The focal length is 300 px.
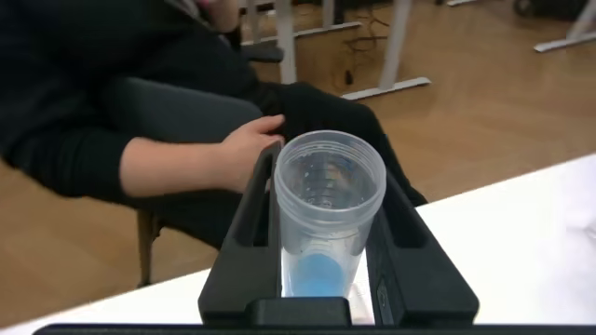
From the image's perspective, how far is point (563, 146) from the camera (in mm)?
1431

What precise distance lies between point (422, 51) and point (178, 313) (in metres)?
2.270

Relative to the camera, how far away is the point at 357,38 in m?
2.303

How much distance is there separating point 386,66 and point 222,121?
1.445 m

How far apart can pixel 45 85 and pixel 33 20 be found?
88 millimetres

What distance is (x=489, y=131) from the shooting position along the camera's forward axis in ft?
5.025

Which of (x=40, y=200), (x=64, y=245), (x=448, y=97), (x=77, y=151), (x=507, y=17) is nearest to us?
(x=77, y=151)

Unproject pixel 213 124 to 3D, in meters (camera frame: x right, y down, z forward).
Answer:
(-0.127, -0.068, 0.484)

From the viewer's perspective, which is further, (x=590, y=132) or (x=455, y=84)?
(x=455, y=84)

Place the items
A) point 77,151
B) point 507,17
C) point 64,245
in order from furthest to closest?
1. point 507,17
2. point 64,245
3. point 77,151

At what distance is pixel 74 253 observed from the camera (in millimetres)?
1182

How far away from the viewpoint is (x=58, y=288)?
109.0 cm

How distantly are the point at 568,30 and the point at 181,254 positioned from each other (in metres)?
2.973

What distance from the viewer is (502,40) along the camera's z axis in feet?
7.038

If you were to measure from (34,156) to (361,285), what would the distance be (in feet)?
1.504

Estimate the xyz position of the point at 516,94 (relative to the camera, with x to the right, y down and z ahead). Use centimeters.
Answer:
(129.5, -41.7, 172.1)

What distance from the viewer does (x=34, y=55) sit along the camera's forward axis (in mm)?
414

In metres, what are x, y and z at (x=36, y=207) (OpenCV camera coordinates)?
(-1.150, 0.182, 1.338)

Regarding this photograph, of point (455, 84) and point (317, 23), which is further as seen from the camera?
point (317, 23)

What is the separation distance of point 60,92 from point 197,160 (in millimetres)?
223

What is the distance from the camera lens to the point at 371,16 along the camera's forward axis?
8.382 feet

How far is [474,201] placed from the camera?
42.3 cm

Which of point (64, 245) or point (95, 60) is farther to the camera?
point (64, 245)
